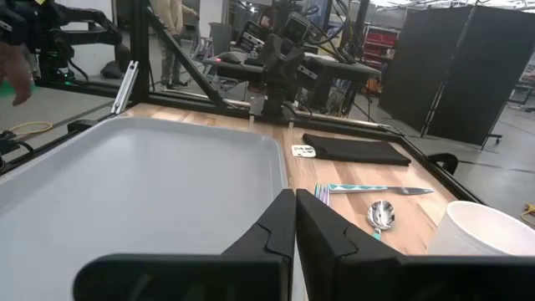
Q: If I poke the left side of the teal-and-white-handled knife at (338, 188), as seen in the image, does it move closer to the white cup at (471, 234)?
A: Yes.
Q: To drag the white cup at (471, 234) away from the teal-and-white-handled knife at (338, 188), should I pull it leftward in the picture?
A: No.
